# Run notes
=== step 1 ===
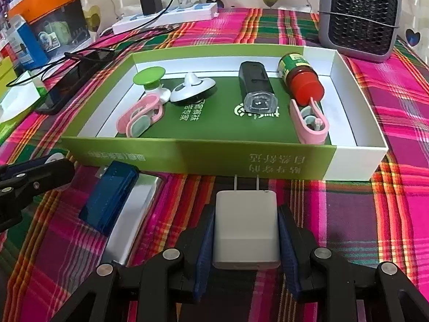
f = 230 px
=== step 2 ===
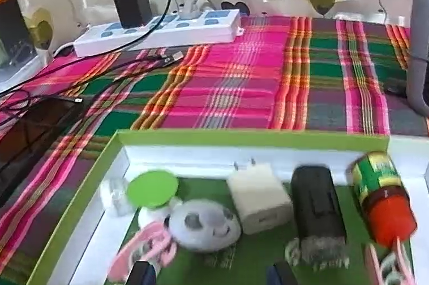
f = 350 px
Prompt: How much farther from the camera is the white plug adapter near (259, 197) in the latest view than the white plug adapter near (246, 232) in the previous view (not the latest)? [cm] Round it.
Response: 11 centimeters

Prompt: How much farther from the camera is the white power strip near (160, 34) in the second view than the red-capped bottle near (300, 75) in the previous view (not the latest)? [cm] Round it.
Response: 26 centimeters

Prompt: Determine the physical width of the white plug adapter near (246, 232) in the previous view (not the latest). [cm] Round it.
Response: Approx. 3 centimeters

